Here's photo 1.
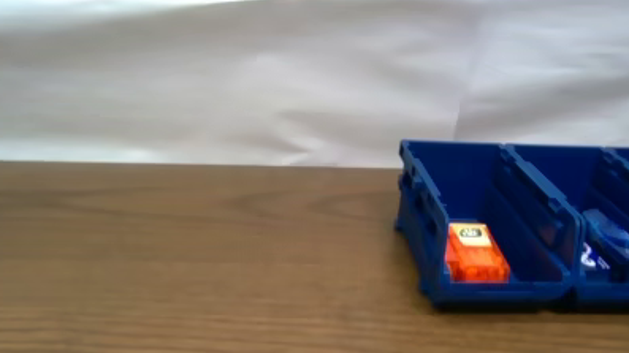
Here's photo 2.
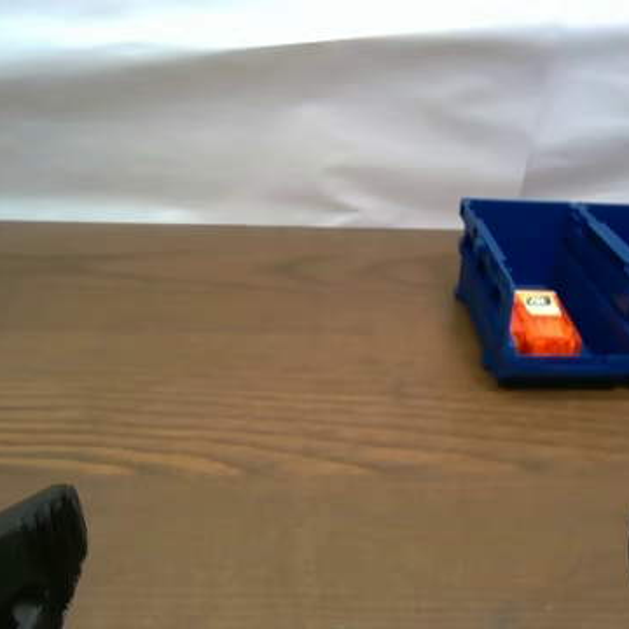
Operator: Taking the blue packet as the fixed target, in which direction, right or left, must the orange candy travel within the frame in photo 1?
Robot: right
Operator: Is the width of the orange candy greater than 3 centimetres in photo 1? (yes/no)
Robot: Yes
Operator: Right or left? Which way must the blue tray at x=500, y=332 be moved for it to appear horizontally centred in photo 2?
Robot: left
